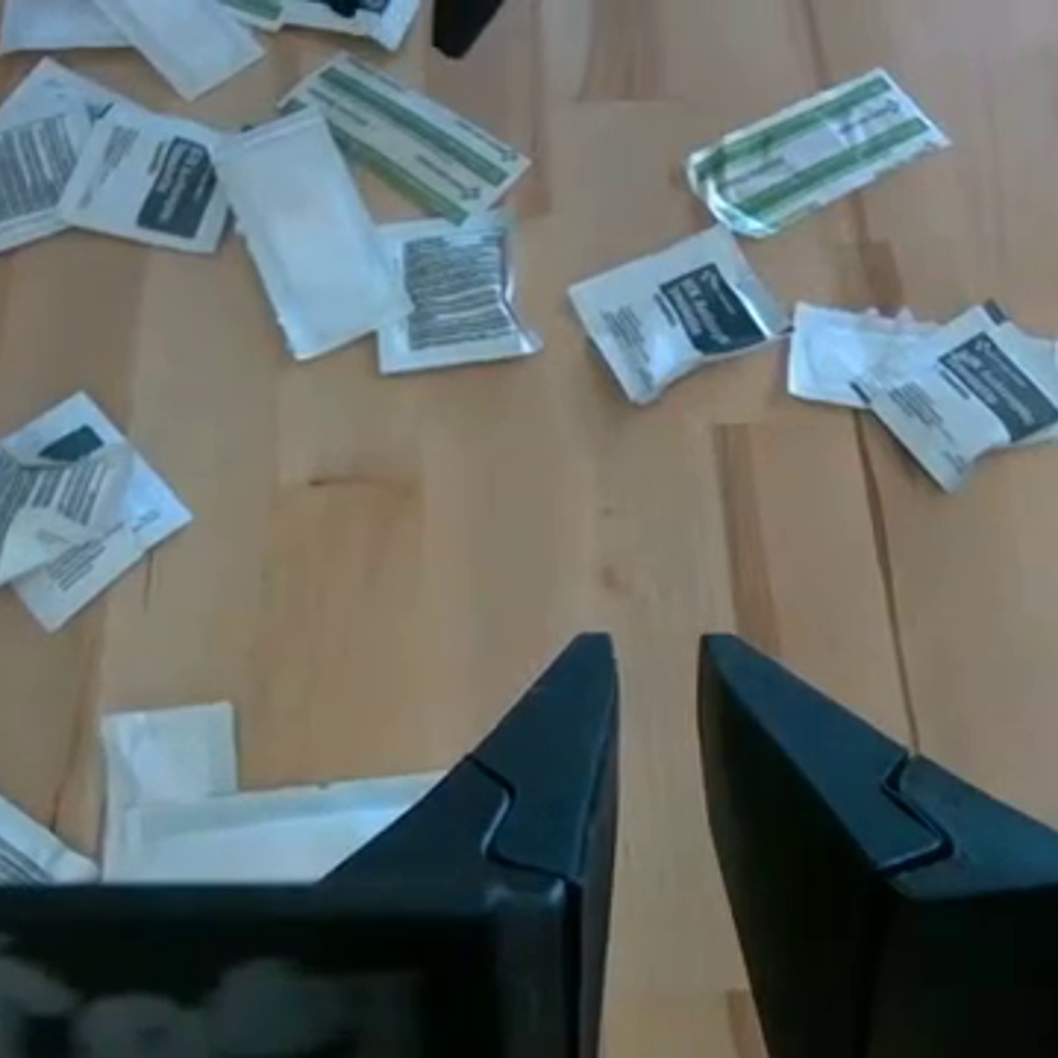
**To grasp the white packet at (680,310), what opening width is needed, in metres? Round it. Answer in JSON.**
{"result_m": 0.06}

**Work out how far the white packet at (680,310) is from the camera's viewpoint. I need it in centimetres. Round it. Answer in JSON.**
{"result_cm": 30}

